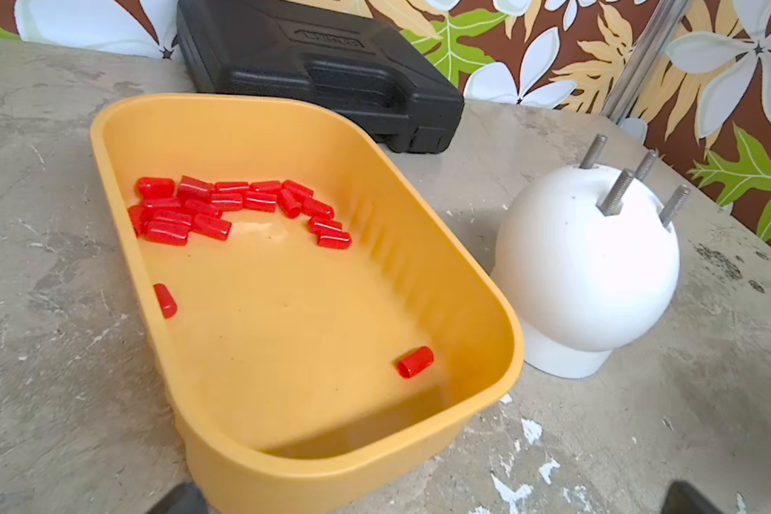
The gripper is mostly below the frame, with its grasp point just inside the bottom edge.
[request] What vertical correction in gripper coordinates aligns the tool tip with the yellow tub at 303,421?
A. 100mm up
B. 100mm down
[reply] B
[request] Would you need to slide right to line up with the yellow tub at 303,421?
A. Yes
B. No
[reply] B
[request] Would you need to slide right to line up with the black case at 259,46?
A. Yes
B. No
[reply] B
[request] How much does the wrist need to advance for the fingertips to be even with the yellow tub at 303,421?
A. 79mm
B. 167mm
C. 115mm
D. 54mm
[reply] C
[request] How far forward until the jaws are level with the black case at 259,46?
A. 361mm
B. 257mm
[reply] A
